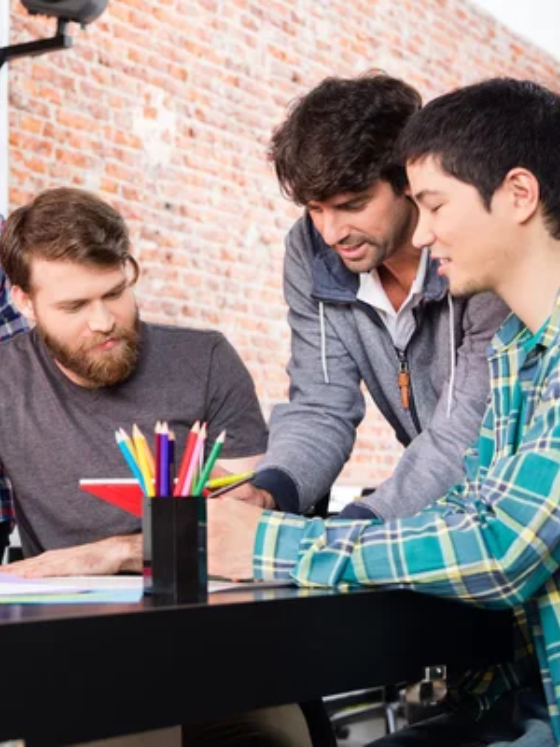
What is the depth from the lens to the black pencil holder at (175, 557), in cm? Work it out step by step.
Opposite edges: (176, 496), (177, 604)
Physical size across the view ≈ 10.4 cm
Size in pixels = √((177 − 176)² + (604 − 496)²) = 108 px
Focal length ≈ 1340 px
Depth = focal length × physical size / size in pixels = 1340 × 10.4 / 108 = 129.0 cm
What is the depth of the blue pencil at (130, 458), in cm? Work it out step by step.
Opposite edges: (117, 430), (149, 494)
Physical size across the view ≈ 7.3 cm
Size in pixels = √((149 − 117)² + (494 − 430)²) = 72 px
Depth = focal length × physical size / size in pixels = 1340 × 7.3 / 72 = 135.9 cm
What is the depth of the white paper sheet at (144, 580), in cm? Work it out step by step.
Opposite edges: (33, 578), (279, 588)
Physical size across the view ≈ 27.5 cm
Size in pixels = √((279 − 33)² + (588 − 578)²) = 246 px
Depth = focal length × physical size / size in pixels = 1340 × 27.5 / 246 = 149.8 cm
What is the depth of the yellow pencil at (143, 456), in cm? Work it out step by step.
Opposite edges: (134, 424), (154, 494)
Physical size across the view ≈ 7.3 cm
Size in pixels = √((154 − 134)² + (494 − 424)²) = 73 px
Depth = focal length × physical size / size in pixels = 1340 × 7.3 / 73 = 134.0 cm
